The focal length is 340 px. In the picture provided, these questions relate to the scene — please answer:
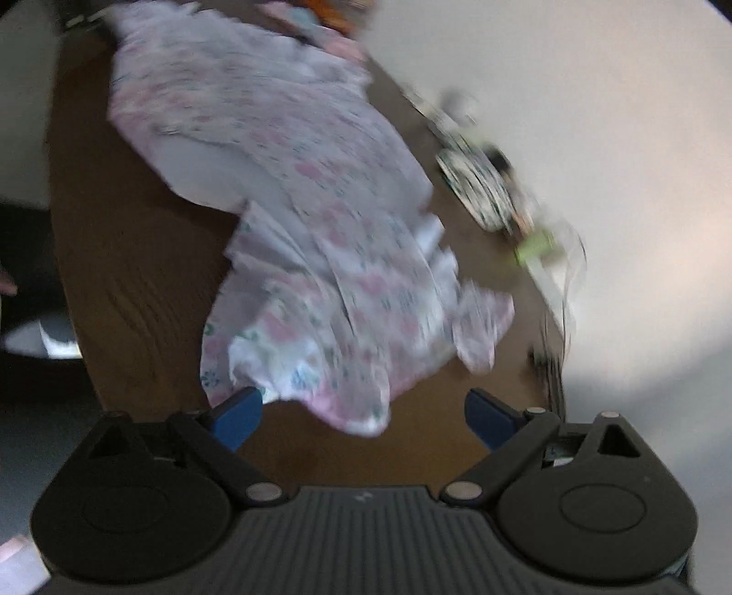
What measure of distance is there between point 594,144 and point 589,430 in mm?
785

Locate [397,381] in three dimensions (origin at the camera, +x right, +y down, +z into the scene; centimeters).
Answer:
(2.1, 5.0, 24.2)

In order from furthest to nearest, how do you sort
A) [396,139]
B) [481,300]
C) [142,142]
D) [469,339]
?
[396,139] > [481,300] > [469,339] > [142,142]

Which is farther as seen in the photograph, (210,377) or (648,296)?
(648,296)

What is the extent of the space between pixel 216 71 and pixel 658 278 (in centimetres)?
87.8

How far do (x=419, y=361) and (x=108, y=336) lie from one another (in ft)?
0.709

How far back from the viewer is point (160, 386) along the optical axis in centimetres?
13.6

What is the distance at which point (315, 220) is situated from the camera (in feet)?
0.849

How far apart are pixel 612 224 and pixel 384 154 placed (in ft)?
1.850

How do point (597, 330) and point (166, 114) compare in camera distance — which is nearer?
point (166, 114)

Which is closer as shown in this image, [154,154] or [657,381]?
[154,154]

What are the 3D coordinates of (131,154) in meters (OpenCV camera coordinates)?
(-0.157, -0.105, 0.170)

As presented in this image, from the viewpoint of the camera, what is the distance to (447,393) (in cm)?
28.4

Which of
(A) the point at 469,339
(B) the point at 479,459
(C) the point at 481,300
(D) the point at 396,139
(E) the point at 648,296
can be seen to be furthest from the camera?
(E) the point at 648,296

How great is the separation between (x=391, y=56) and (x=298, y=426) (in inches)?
39.05

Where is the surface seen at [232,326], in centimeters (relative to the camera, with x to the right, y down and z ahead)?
(-7.0, 0.7, 16.8)

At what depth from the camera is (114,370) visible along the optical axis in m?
0.123

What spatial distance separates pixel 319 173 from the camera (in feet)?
0.965

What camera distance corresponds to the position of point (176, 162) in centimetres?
18.9

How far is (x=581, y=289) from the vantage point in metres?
0.679

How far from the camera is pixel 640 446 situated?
0.060 meters

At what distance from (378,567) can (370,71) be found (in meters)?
0.903

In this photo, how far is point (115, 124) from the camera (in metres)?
0.165
